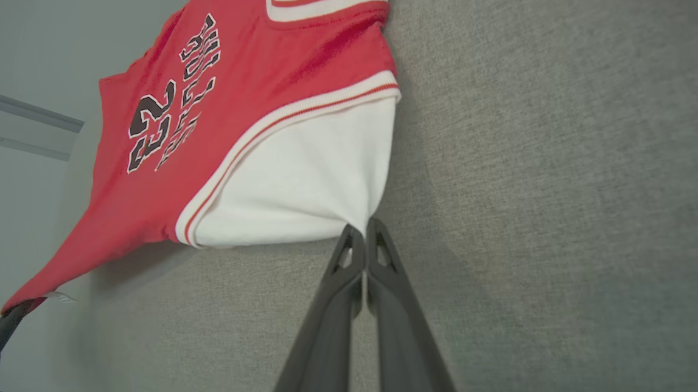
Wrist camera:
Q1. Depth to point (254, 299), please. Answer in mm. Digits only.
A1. 192

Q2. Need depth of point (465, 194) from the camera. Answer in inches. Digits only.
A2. 5.2

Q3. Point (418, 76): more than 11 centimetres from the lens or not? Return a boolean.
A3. true

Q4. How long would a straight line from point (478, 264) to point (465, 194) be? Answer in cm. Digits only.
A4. 3.1

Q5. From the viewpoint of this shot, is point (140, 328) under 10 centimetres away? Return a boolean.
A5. false

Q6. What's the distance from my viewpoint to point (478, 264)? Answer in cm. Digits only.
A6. 12.6

